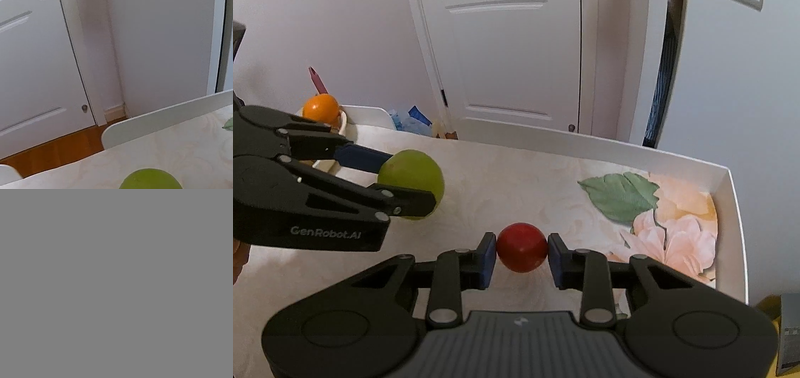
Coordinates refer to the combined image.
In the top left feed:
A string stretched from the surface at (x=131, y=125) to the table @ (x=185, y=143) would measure 2.5 inches.
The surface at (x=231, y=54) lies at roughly 12.2 inches from the camera.
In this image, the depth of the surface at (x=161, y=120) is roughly 9.5 inches.
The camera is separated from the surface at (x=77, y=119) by 51.9 inches.
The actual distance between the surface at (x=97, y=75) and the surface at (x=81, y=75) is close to 3.4 inches.
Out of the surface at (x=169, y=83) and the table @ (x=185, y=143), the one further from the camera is the surface at (x=169, y=83).
